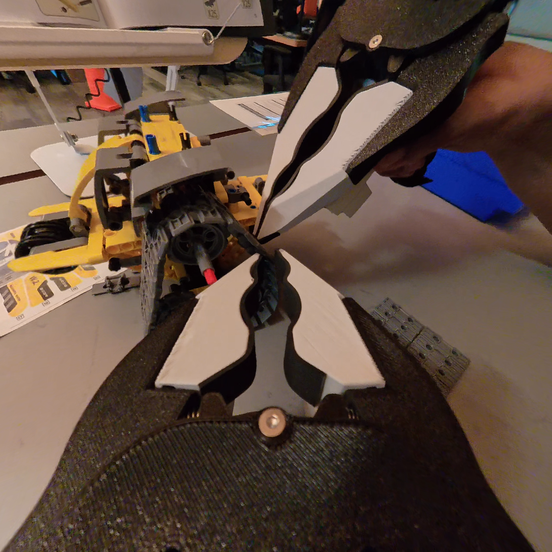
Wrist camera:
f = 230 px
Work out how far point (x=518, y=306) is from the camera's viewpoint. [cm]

Point (x=518, y=306) sits 23.5 cm from the camera.

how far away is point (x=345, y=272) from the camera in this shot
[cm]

The estimated depth of point (x=345, y=272) from the camera is 24.4 cm.

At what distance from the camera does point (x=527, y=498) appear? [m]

The distance from the camera to point (x=527, y=498) is 0.139 m.

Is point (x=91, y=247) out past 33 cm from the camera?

no

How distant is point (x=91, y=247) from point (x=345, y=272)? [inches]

The direct distance between point (x=345, y=272) and point (x=91, y=247) works out to 8.3 in.

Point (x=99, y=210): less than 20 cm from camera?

yes

